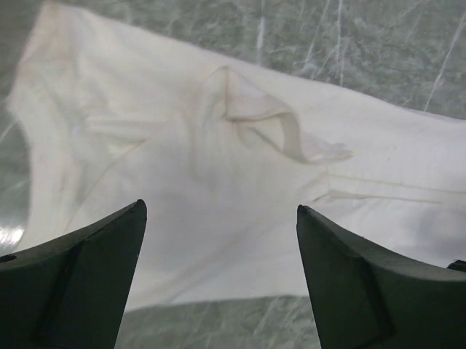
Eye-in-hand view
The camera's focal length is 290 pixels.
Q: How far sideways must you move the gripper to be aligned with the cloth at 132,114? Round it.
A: The left-right offset of the cloth at 132,114 with respect to the end effector is 8 centimetres to the left.
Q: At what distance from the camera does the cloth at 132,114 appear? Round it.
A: The z-distance from the camera to the cloth at 132,114 is 25 centimetres.
